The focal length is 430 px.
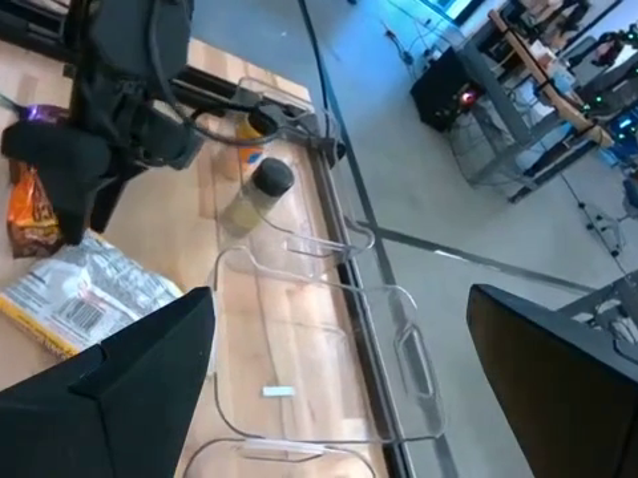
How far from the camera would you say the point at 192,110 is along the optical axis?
635mm

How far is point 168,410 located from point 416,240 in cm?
242.9

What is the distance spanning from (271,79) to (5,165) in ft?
1.675

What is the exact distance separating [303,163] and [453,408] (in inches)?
60.43

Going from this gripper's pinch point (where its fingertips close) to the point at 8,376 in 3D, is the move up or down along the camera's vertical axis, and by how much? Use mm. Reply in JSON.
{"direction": "down", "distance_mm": 90}

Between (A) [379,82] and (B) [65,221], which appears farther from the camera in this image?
(A) [379,82]

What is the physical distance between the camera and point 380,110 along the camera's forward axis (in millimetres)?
3166

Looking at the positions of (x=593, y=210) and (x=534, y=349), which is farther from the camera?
(x=593, y=210)

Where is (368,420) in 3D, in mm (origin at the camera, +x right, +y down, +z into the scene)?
(59, 215, 515)

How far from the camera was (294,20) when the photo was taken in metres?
3.178

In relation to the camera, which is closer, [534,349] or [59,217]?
[534,349]

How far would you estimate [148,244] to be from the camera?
47.0cm

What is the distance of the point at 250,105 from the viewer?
0.554m

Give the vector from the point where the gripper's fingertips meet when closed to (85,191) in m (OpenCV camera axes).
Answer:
(-0.193, -0.055, 0.228)

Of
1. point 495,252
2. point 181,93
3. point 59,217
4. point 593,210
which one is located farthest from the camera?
point 593,210

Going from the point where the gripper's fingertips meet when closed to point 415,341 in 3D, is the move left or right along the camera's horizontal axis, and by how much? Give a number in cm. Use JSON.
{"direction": "right", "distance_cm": 10.3}

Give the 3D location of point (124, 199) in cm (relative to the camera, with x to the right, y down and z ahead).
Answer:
(-22.0, -4.4, 48.3)

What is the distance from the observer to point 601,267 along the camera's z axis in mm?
4017

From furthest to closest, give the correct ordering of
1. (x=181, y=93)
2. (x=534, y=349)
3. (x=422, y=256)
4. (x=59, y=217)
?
(x=422, y=256) > (x=181, y=93) > (x=59, y=217) > (x=534, y=349)

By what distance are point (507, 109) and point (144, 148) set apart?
329.7 centimetres

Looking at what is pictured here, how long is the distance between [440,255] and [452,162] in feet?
3.869

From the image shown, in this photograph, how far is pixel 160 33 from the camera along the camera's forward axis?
0.927ft

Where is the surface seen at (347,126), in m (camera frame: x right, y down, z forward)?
(0.180, -0.712, 2.747)

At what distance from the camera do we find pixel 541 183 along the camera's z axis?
139.35 inches

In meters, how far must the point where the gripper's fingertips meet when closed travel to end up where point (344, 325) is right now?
0.478

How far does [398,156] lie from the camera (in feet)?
9.603

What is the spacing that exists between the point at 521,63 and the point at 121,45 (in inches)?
149.76
